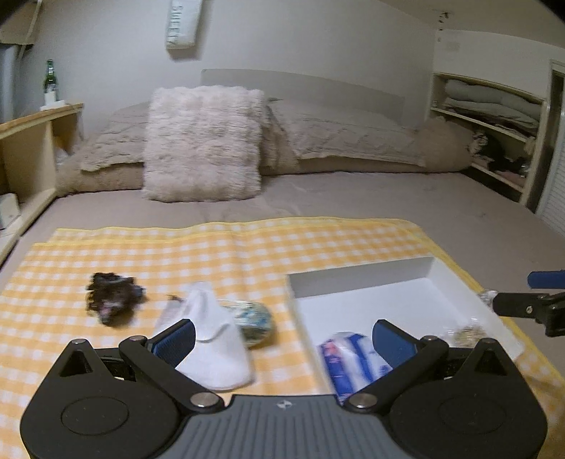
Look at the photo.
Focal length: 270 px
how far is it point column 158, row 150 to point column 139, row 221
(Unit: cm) roughly 22.1cm
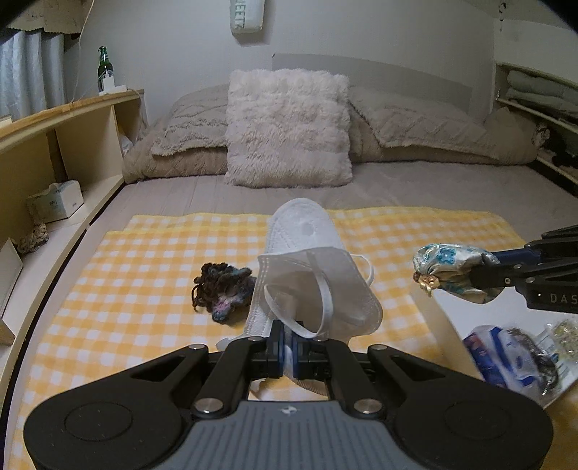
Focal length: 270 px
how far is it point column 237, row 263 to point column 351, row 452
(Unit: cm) roughly 42.0cm
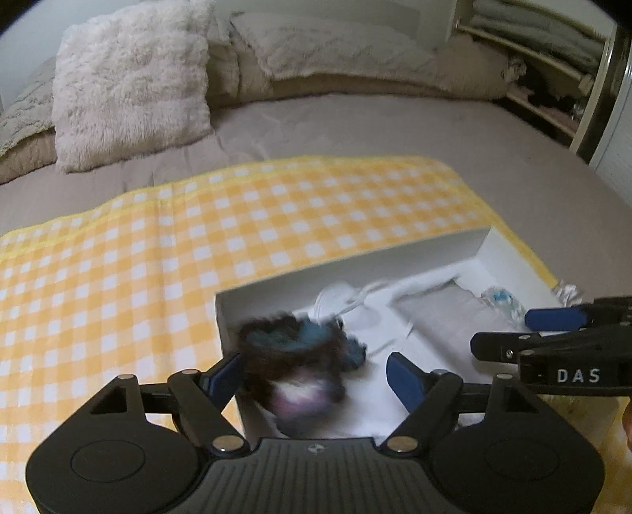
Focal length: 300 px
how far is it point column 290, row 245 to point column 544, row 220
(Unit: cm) roughly 48.6cm
